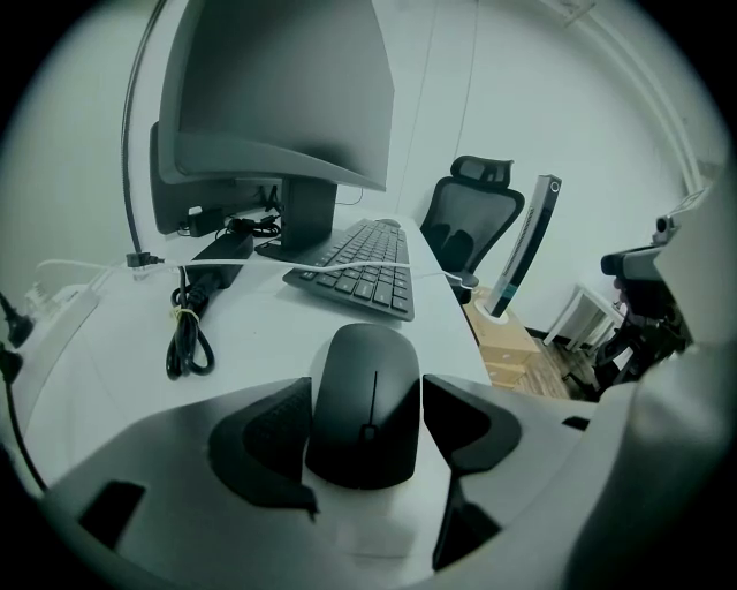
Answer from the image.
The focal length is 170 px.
how far behind the white tabletop at x=253, y=345, depth-wise, is the keyboard at x=363, y=266? A rough figure will do. Don't use digits.
=> Ninety-six millimetres
distance the spot at pixel x=473, y=393 and the white tabletop at x=253, y=345
A rough figure will do. Don't use digits.
=> One hundred fifty-four millimetres
Compute the depth of the black computer mouse at x=365, y=409 in camera coordinates. A rough figure will do. Don't use digits.
=> Ninety-six millimetres
Say whether the spot at pixel x=424, y=347 is located less than 100 millimetres from the camera that shot this. (Y/N)
=> N
Camera-to-spot at pixel x=232, y=242 range? A rough figure will do. Don't use digits.
=> Two hundred four millimetres
Please tell me the depth of the spot at pixel x=228, y=384 as seen from the camera. A rough figure will do. Don't use digits.
=> Ninety-one millimetres
What's the camera depth reading for the spot at pixel x=413, y=248? A rough figure will do. Don't use digits.
=> Four hundred thirty-five millimetres
Is the spot at pixel x=390, y=161 nearer to the point the photo was taken from than the spot at pixel x=312, y=219? (Y/N)
=> N
